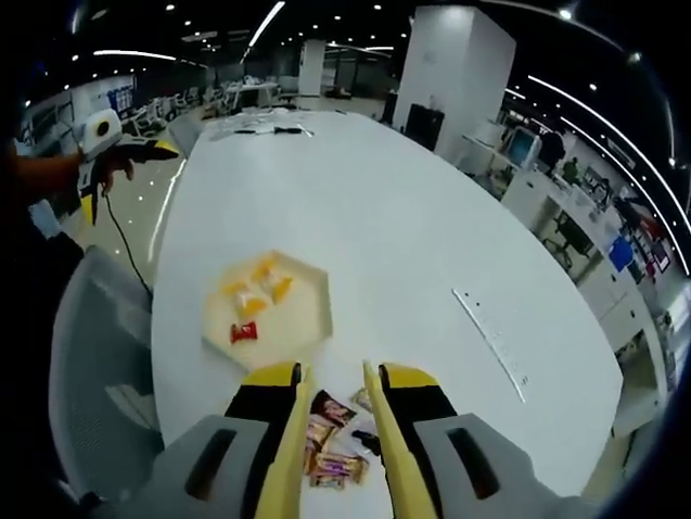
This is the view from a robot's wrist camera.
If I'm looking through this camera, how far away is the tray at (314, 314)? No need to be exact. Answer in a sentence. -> The tray at (314, 314) sits about 356 millimetres away.
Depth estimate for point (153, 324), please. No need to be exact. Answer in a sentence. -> I'd estimate 288 millimetres.
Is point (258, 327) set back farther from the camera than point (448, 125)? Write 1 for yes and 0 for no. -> 0
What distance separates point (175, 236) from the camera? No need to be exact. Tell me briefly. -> Looks like 436 millimetres.
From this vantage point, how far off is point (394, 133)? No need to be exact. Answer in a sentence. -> I'd estimate 1276 millimetres.
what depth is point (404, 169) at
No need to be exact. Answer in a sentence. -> It's 841 millimetres away.
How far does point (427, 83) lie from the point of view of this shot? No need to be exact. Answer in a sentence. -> The camera is 2067 millimetres from point (427, 83).
